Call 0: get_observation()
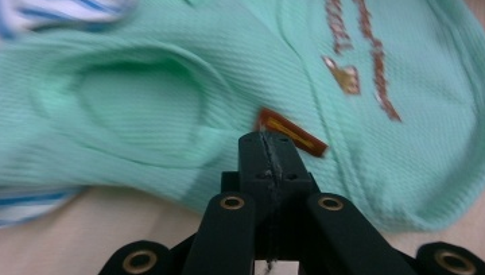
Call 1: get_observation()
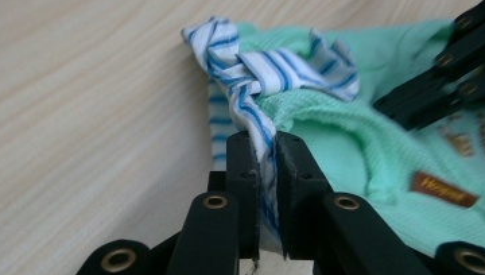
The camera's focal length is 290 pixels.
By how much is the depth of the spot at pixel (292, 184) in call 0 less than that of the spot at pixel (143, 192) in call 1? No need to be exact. 7 cm
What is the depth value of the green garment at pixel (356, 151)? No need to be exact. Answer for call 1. About 16 cm
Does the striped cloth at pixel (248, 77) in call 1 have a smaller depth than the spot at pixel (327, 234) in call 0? No
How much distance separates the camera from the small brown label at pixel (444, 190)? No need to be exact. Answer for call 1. About 15 cm
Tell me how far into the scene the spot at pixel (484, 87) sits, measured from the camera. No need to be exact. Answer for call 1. About 14 cm
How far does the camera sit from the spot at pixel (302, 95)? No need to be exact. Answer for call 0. About 12 cm
